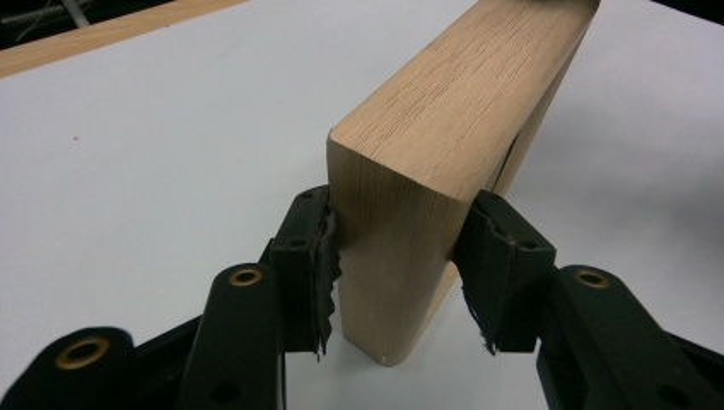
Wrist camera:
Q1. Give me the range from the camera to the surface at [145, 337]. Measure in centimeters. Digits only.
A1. 16.8

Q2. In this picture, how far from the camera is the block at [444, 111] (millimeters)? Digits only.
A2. 81

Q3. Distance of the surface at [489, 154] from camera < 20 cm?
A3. Yes

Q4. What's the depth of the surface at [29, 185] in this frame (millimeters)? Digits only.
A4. 224

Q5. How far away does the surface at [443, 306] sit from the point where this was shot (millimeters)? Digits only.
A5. 179

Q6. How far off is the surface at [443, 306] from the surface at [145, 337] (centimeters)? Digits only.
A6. 13.9

